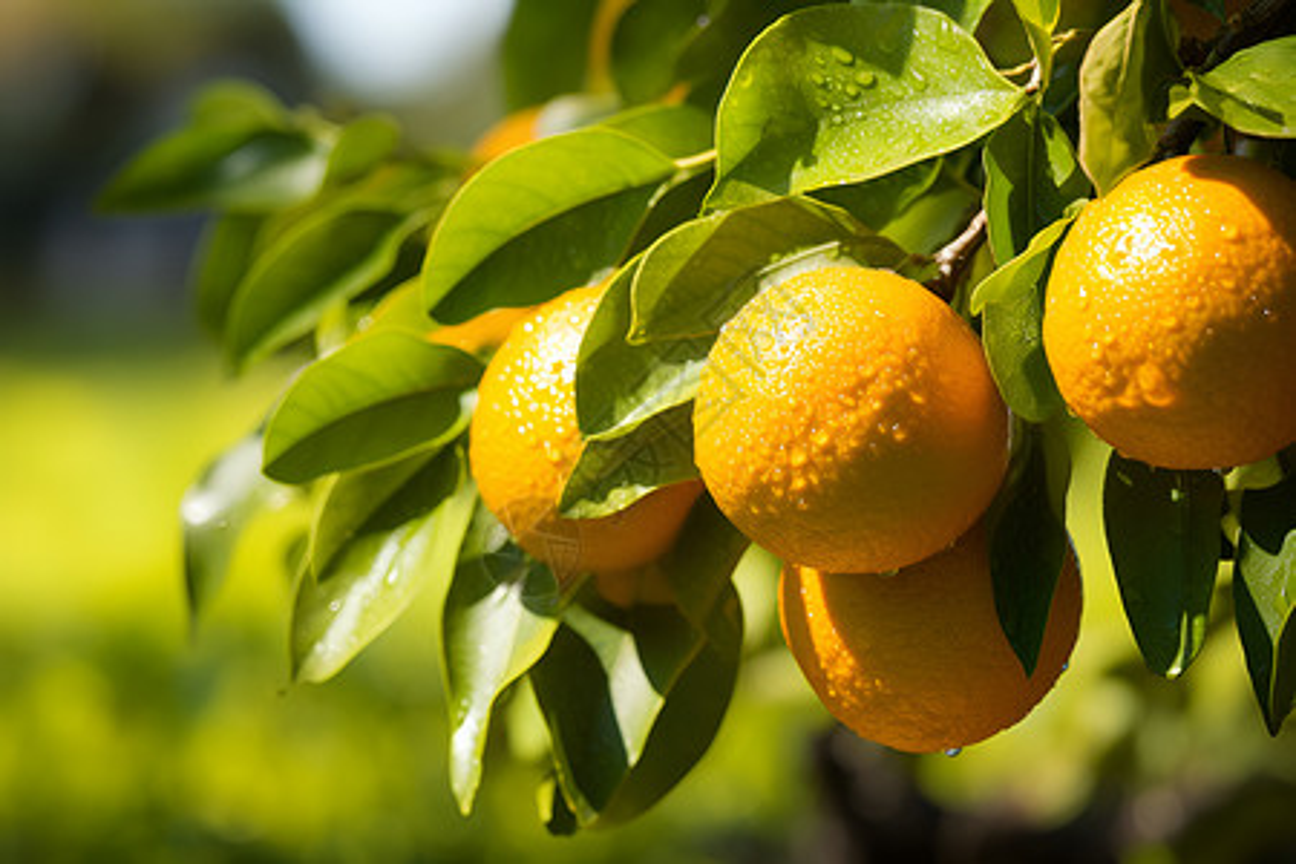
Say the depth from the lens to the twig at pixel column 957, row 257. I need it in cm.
It's about 59.0 cm away.
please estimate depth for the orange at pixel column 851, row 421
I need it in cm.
The camera is 55.1 cm from the orange at pixel column 851, row 421.
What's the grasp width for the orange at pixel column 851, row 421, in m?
Maybe 0.072 m.
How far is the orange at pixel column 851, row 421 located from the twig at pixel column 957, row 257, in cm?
6.4 cm
